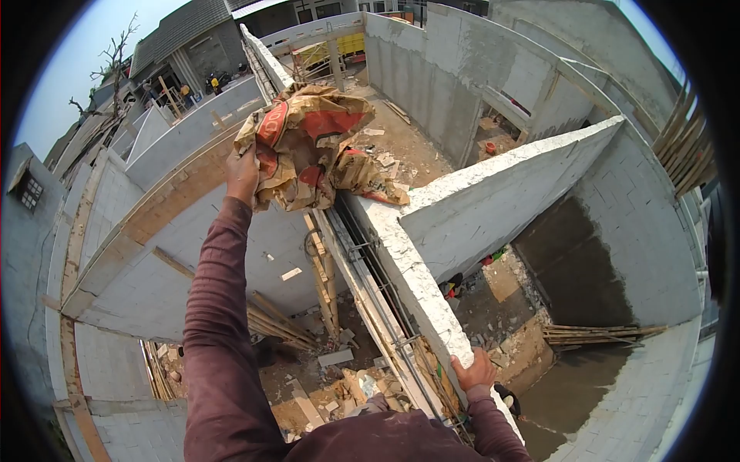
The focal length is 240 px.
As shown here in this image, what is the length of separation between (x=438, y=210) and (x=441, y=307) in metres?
0.341

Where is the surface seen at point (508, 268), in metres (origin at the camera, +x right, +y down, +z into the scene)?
(3.287, 0.459, 4.699)

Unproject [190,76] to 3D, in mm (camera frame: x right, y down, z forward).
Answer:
(-8491, -8420, 6815)

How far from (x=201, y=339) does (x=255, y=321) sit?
283.7cm

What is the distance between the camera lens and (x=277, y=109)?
0.392 metres

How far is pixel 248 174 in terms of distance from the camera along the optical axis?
0.348 m

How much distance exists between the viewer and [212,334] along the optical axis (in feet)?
0.875

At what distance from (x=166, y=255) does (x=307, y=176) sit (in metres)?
1.494

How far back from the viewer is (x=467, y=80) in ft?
12.653

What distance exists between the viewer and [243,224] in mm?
357

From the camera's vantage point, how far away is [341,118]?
524mm

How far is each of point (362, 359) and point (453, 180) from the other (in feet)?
13.739

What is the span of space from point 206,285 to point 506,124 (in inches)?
409.34

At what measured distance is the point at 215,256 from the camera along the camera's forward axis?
30.9 cm

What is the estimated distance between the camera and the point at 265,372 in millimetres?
4238

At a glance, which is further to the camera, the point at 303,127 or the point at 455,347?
the point at 455,347

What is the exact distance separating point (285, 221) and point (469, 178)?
156.9cm

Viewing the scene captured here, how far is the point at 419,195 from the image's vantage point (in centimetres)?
72.5

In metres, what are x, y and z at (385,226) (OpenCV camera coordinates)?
(0.060, -0.064, 0.689)
